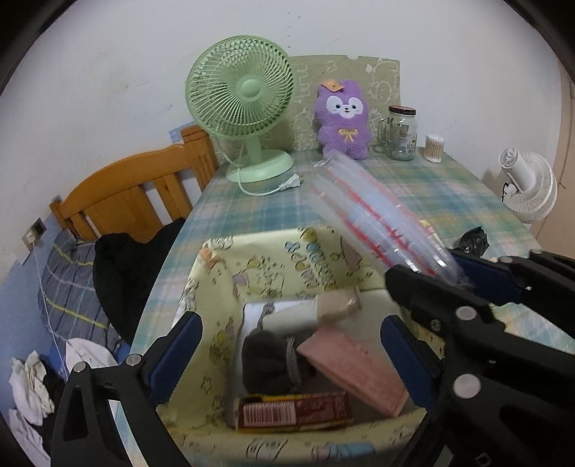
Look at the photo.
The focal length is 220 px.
Given 0.2m, is the pink packet at (353, 373) nearer the camera than that?
(A) Yes (B) No
=> A
What's the camera depth reading for the yellow cartoon-print fabric box at (266, 258)?
(A) 0.35m (B) 0.18m
=> B
If I'm looking through this camera, how far away is the wooden headboard at (136, 190)?
(A) 0.33m (B) 0.61m
=> B
Checking: how far is the swab pot at (433, 148) from my camera right now?
(A) 0.21m (B) 0.97m (C) 0.10m (D) 0.45m
=> D
Looking at this photo, is the dark grey pouch at (267, 363) farther from the camera than the purple plush at (343, 118)?
(A) No (B) Yes
=> A
Find the distance between the red-brown bar at (291, 411) and the camera.
(A) 0.11m (B) 0.49m (C) 0.23m (D) 0.05m
=> A
Is distance camera to the green fan at (240, 89) smaller than 0.2m?
(A) No (B) Yes
=> A
